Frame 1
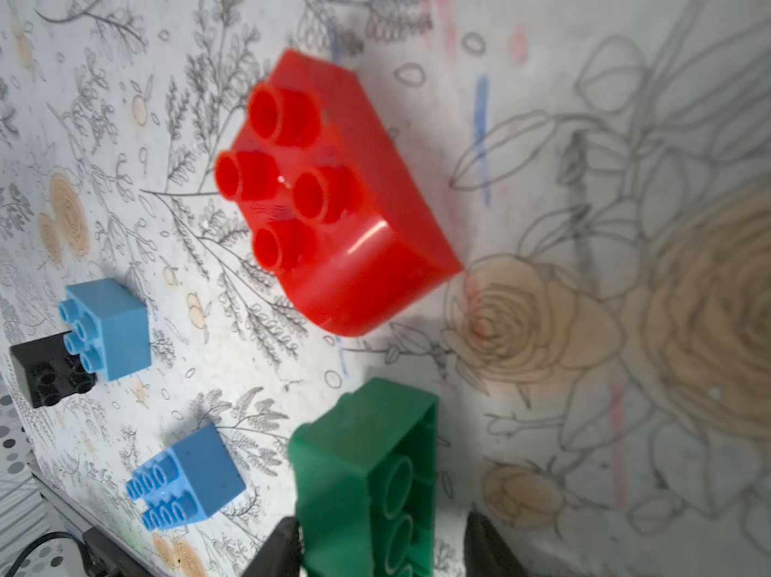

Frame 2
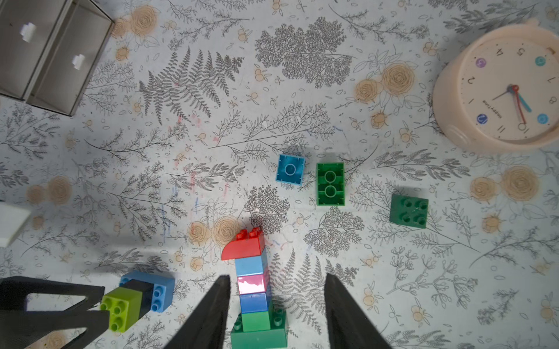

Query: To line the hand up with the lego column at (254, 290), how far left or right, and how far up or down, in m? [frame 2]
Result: Left: 0.027 metres and down: 0.122 metres.
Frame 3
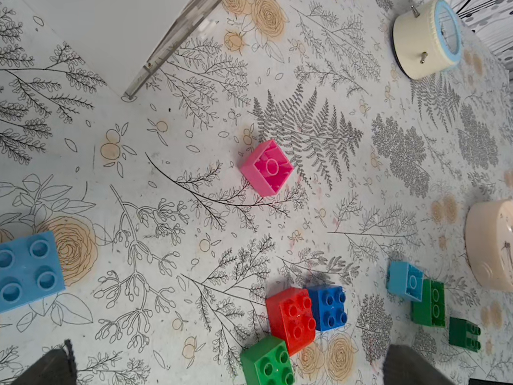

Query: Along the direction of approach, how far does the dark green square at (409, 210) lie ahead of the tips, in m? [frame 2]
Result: Approx. 0.122 metres.
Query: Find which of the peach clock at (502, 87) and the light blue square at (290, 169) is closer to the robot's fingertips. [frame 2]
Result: The light blue square.
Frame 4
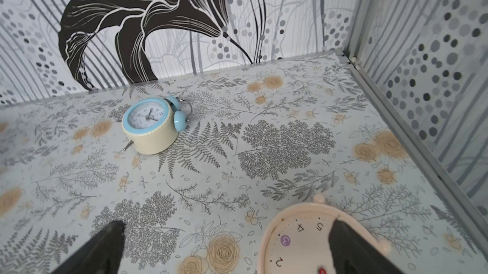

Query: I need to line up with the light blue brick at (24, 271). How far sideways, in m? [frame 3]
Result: Left: 0.103 metres.
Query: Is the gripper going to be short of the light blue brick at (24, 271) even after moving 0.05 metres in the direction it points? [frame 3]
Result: Yes.
